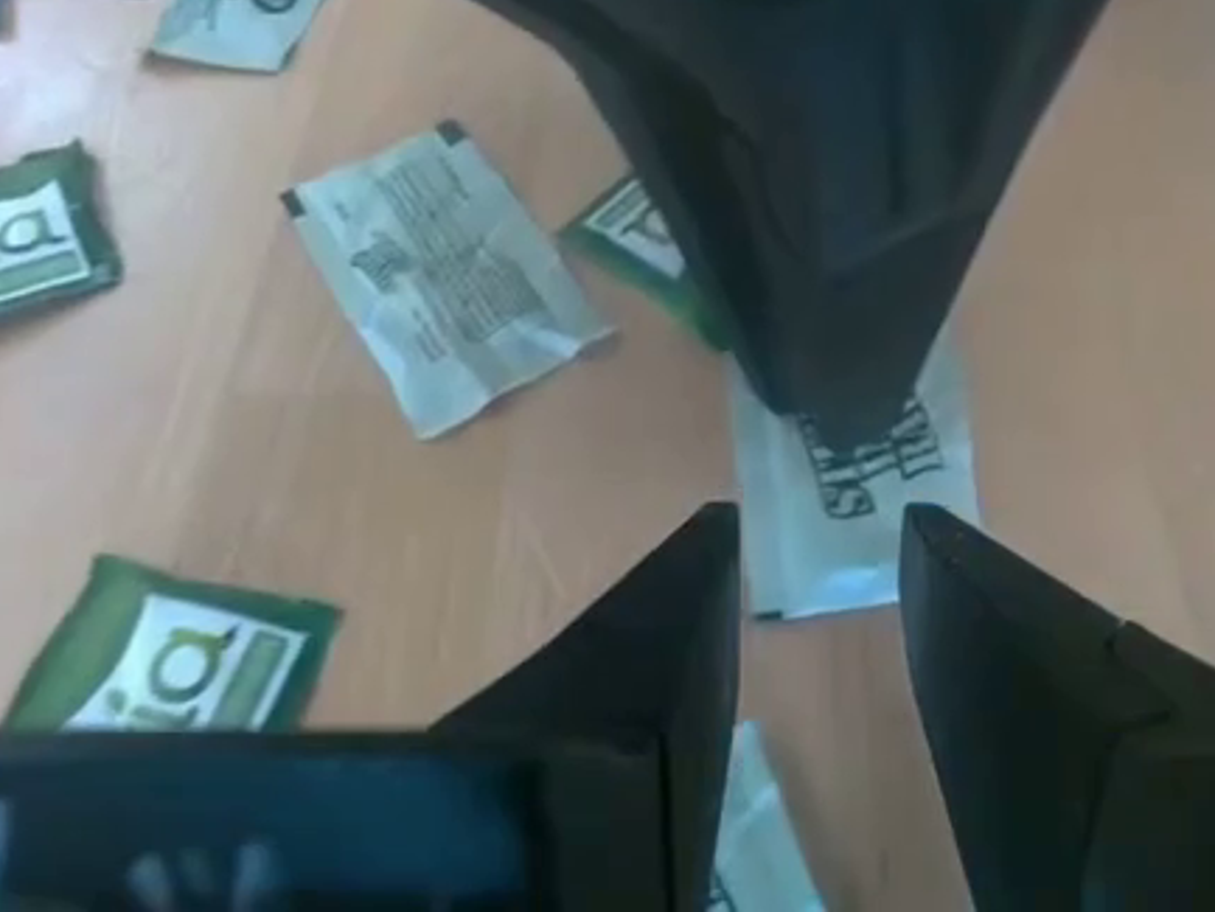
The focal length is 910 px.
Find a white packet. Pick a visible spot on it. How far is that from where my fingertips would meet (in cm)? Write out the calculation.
Where the fingertips would meet: at (833, 561), depth ~ 10.9 cm
White packet: at (453, 284), depth ~ 15.2 cm
Ahead = object depth - fingertip depth = 15.2 - 10.9 = 4.3 cm
Right of the fingertips ~ -5.9 cm
Down from the fingertips ~ -3.9 cm
Distance = sqrt(ahead**2 + right**2 + down**2) = sqrt(4.3**2 + (-5.9)**2 + (-3.9)**2) = 8.3 cm
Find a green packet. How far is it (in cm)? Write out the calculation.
Location: (178, 655)
Opposite edges: (49, 642), (329, 642)
Span in the image = 329 - 49 = 280 px
True span ~ 4.0 cm
Distance = focal length * true span / span in the image = 910 * 4.0 / 280 = 13.0 cm
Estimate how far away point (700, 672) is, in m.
0.069
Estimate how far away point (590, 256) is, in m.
0.154
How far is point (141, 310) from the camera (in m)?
0.153
